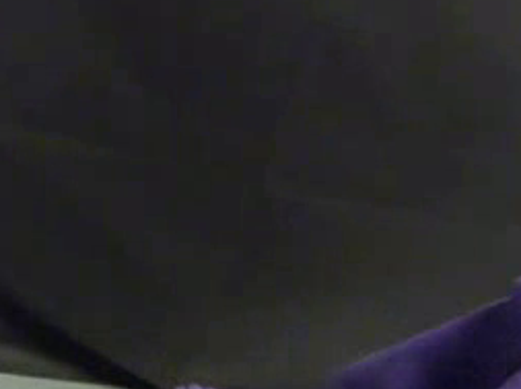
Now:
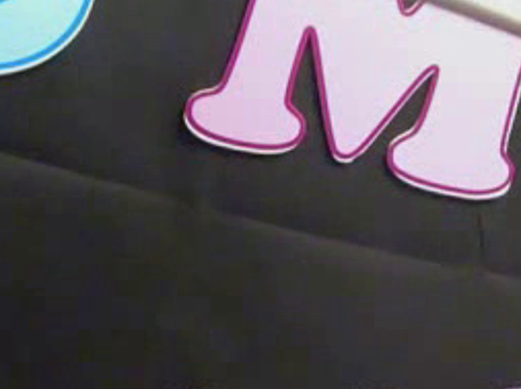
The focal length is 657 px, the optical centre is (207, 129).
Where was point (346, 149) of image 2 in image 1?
out of view
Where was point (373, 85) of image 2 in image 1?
out of view
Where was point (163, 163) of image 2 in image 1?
out of view
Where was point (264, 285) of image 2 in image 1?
out of view
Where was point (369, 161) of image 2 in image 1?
out of view
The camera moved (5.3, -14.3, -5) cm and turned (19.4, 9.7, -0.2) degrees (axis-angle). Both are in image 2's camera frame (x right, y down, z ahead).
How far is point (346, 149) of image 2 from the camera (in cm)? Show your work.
Match in image 1: out of view, so can't triangulate
Depth by eye ≈ 62.1 cm
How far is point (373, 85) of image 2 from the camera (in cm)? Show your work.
Match in image 1: out of view, so can't triangulate
Depth by eye ≈ 60.9 cm
